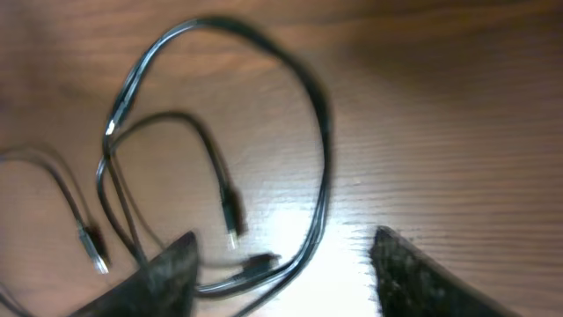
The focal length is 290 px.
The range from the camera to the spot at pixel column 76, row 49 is 0.226 metres.
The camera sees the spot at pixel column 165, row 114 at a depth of 0.215 metres.
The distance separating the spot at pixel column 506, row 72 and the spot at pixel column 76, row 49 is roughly 0.298 metres.
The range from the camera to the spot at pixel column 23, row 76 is 0.245 metres.
